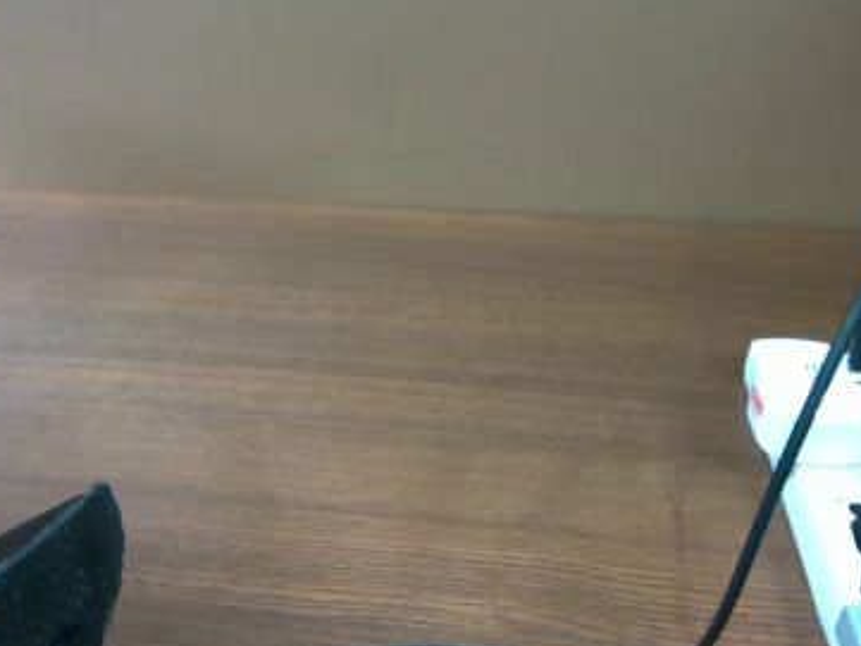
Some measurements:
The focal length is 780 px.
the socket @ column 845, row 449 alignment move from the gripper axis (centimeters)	15 to the right and 14 down
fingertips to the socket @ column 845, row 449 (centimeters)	28
